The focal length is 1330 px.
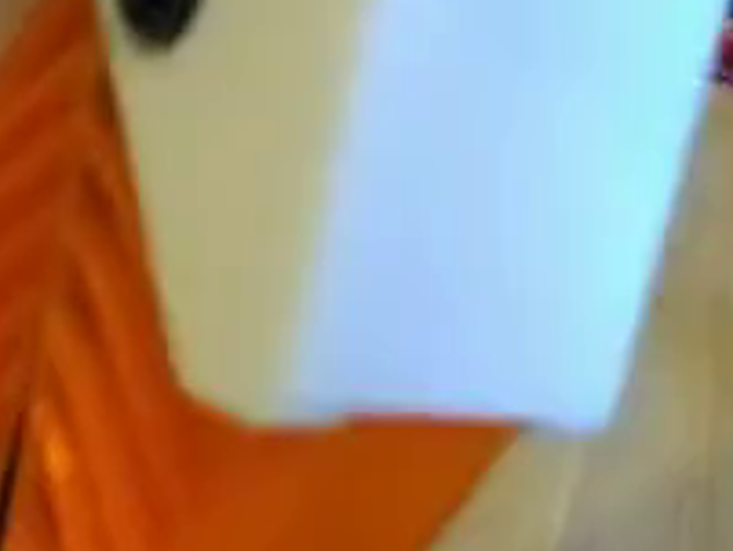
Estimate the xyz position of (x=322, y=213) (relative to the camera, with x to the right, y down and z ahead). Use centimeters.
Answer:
(-0.3, -0.4, 9.1)

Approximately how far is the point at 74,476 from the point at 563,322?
49 millimetres

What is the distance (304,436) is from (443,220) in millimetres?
20

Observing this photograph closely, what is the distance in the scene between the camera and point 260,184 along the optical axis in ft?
0.309

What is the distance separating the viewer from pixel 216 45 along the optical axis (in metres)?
0.098

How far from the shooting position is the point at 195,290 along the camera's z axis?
0.324ft

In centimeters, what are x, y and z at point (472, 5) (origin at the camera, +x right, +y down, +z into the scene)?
(0.7, -1.8, 9.2)

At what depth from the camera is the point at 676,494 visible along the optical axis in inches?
18.42

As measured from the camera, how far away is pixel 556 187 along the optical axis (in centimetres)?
9.9

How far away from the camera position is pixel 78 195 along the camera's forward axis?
12.5 cm

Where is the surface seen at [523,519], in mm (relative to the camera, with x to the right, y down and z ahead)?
(53, 82, 443)

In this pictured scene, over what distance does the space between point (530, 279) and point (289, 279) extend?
0.019 m

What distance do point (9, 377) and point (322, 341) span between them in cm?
6.0

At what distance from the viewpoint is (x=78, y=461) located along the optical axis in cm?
12.2

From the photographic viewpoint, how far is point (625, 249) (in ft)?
0.337

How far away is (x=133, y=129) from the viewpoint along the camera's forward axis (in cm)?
10.5

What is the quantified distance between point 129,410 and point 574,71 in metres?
0.049
